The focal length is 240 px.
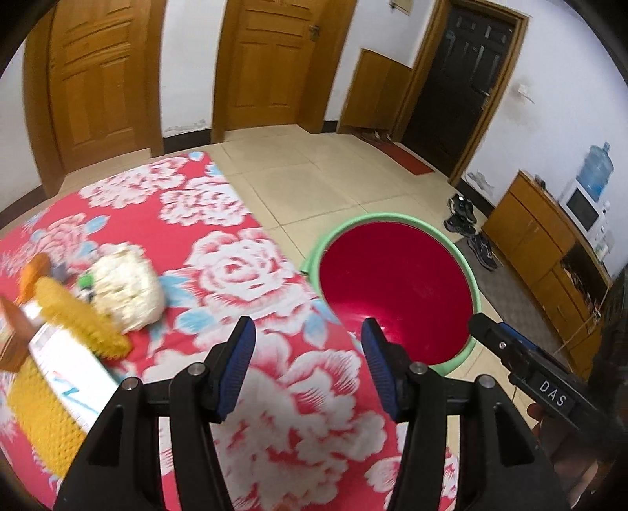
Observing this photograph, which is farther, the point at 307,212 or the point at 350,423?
the point at 307,212

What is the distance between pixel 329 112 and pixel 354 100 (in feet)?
0.864

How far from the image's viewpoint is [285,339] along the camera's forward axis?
0.179 meters

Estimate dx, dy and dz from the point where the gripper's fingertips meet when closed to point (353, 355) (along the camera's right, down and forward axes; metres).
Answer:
(0.034, 0.041, 0.049)

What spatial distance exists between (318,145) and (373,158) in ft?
1.562

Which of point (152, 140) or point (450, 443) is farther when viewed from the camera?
point (152, 140)

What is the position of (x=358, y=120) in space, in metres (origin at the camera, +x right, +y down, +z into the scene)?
(0.463, -1.355, 2.036)

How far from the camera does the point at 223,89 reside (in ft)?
4.041

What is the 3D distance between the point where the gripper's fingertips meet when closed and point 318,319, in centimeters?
6.7

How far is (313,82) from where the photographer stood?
5.420 ft

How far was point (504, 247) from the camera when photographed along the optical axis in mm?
1260

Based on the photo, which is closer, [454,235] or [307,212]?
[307,212]

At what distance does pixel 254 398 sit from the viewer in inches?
5.71

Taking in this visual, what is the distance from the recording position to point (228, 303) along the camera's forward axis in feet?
0.620

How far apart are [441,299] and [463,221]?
1331 millimetres

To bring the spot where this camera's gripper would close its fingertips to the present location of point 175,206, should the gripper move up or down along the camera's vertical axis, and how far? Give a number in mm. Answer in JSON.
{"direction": "up", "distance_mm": 99}

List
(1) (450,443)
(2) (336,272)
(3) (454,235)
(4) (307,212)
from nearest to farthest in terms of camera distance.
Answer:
(2) (336,272), (1) (450,443), (4) (307,212), (3) (454,235)

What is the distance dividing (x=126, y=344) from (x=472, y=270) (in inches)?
58.16

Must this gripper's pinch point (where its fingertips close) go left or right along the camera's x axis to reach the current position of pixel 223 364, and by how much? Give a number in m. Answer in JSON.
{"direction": "left", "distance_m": 0.032}

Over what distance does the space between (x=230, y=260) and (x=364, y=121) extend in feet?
7.844

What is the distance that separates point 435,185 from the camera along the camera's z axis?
5.943 ft

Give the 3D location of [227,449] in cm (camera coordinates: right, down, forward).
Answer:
(-5.6, 12.5, 11.6)

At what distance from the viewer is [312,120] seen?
73.88 inches

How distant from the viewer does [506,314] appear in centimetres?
99.4

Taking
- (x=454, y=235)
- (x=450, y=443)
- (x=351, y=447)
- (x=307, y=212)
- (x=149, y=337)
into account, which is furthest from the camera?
(x=454, y=235)

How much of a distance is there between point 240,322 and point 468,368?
103.7 cm

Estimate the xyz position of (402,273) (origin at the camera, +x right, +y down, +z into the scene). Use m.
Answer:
(0.167, 0.025, 0.417)
